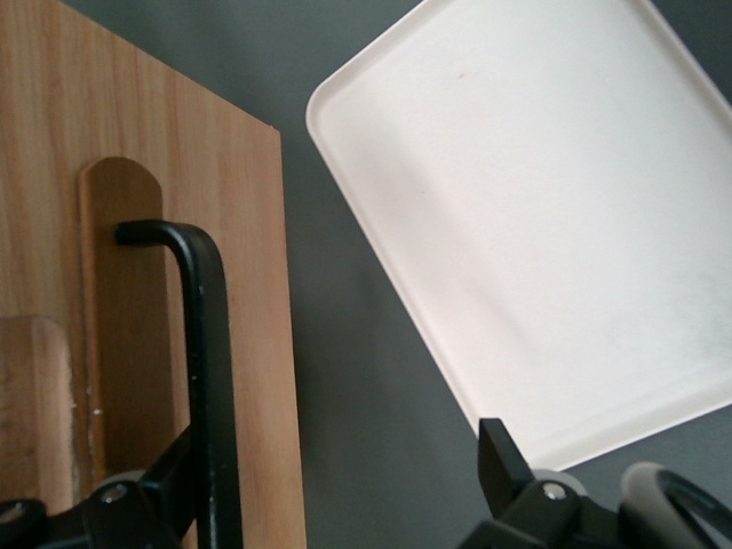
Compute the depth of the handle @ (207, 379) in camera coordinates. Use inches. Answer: Maybe 4.8 in.
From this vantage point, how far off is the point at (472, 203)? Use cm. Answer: 36.4 cm.
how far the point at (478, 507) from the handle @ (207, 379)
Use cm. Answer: Roughly 32.8 cm.
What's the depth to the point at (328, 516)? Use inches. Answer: 16.5 in or so.
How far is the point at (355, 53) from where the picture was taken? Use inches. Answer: Somewhere near 15.7 in.
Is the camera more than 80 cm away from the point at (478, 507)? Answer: nope
